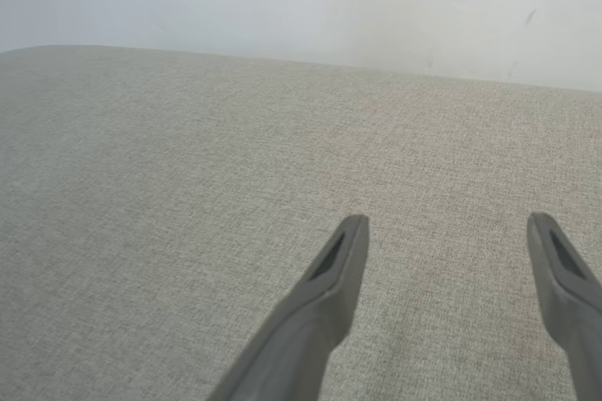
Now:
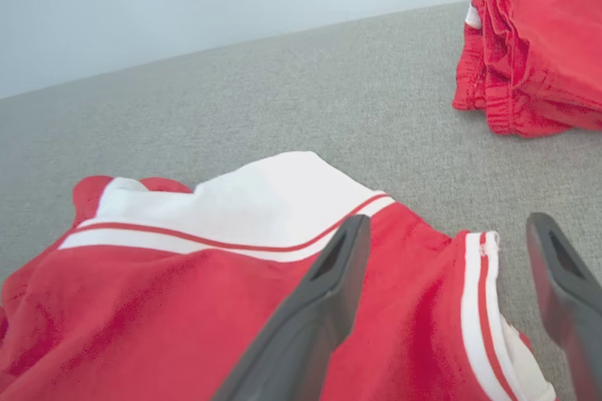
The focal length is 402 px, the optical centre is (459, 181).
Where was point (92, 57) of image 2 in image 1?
[217, 24]
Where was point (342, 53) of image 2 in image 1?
[558, 142]
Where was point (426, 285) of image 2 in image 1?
out of view
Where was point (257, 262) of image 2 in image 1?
out of view
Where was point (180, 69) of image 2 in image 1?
[327, 88]
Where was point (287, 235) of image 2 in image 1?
out of view
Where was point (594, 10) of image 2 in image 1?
out of view
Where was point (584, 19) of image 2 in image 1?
out of view
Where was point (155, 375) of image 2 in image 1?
out of view
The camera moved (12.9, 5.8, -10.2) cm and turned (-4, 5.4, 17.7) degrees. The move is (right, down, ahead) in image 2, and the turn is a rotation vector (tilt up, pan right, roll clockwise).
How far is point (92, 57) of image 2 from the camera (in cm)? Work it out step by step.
Match in image 1: (217, 24)
Lens distortion: too large to triangulate
Estimated depth ≈ 57.5 cm
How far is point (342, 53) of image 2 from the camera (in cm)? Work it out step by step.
Match in image 1: (558, 142)
Lens distortion: small
Corrected for the turn = (558, 142) rotated by (4, -5.4, -17.7) degrees = (499, 92)
Parallax in x = 499 - 342 = 157 px
Pixels from centre = 499 - 459 = 40 px
Depth = (focal length × move right - pixels from centre × move ahead) / parallax = (402 × 12.9 - 40 × (-10.2)) / 157 = (5185.8 - (-408)) / 157 = 5593.8 / 157 = 35.6 cm
